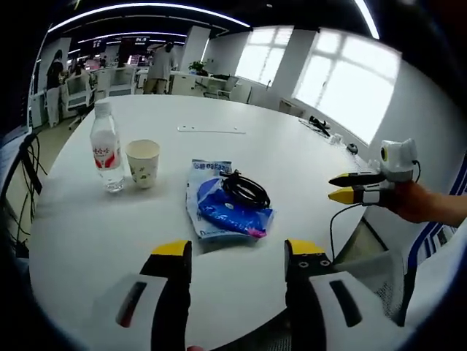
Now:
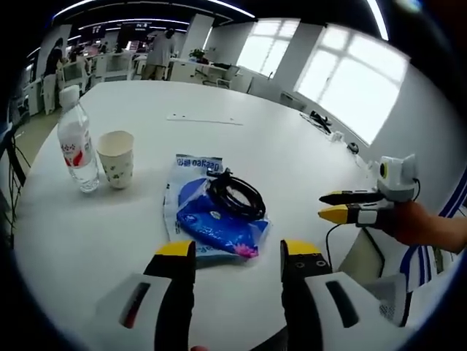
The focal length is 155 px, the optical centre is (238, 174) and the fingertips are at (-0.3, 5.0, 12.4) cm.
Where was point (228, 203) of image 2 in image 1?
[239, 196]
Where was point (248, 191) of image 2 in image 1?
[254, 187]
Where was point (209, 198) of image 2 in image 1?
[224, 192]
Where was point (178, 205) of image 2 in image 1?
[198, 199]
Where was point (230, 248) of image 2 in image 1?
[243, 230]
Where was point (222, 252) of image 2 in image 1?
[237, 233]
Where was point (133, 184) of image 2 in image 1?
[157, 184]
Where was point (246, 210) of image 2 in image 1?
[254, 202]
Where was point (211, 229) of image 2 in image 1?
[226, 216]
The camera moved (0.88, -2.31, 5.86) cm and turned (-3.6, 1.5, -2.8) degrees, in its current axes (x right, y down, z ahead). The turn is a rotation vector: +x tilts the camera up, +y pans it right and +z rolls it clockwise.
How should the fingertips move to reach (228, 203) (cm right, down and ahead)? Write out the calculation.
Match in image 1: (239, 196)
Lens distortion: small
Corrected for the turn = (239, 196) rotated by (3.6, -1.5, 2.8) degrees = (234, 186)
Disparity in y = 186 - 203 = -17 px
Pixels from centre = 186 - 174 = 12 px
Depth = (focal length * move down - pixels from centre * move ahead) / disparity = (155 * (-2.31) - 12 * 5.86) / (-17) = (-358.05 - 70.32) / (-17) = -428.37 / (-17) = 25.2 cm
Right of the camera = (x - centre x) * depth / focal length = (228 - 238) * 25.2 / 155 = -1.6 cm
Down from the camera = (y - centre y) * depth / focal length = (203 - 174) * 25.2 / 155 = 4.7 cm
From the fingertips = (right, down, depth) - fingertips = (-1.6, 4.7, 25.2) - (-0.3, 5.0, 12.4) = (-1.3, -0.3, 12.8) cm
Would the fingertips close on that exact spot? no
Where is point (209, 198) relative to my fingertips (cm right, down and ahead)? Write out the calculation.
Match in image 1: (224, 192)
Lens distortion: small
Corrected for the turn = (224, 192) rotated by (3.6, -1.5, 2.8) degrees = (219, 181)
Disparity in y = 181 - 198 = -17 px
Pixels from centre = 181 - 174 = 7 px
Depth = (focal length * move down - pixels from centre * move ahead) / disparity = (155 * (-2.31) - 7 * 5.86) / (-17) = (-358.05 - 41.02) / (-17) = -399.07 / (-17) = 23.5 cm
Right of the camera = (x - centre x) * depth / focal length = (209 - 238) * 23.5 / 155 = -4.4 cm
Down from the camera = (y - centre y) * depth / focal length = (198 - 174) * 23.5 / 155 = 3.6 cm
From the fingertips = (right, down, depth) - fingertips = (-4.4, 3.6, 23.5) - (-0.3, 5.0, 12.4) = (-4.1, -1.4, 11.1) cm
Would the fingertips close on that exact spot? no
